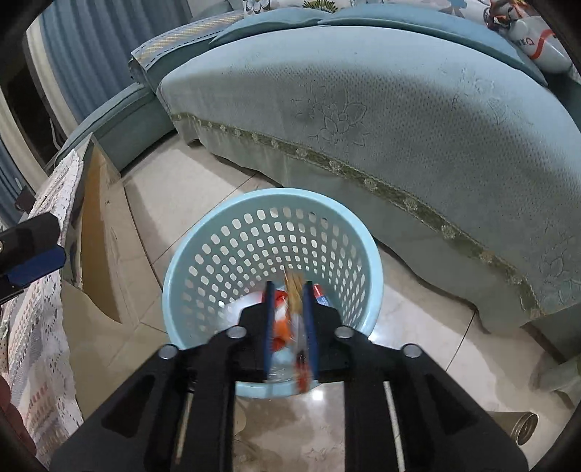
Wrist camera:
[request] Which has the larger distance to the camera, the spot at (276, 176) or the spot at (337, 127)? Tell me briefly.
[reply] The spot at (276, 176), by depth.
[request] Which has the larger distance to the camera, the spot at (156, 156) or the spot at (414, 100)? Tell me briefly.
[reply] The spot at (156, 156), by depth.
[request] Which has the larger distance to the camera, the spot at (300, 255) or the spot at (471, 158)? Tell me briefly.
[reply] The spot at (300, 255), by depth.
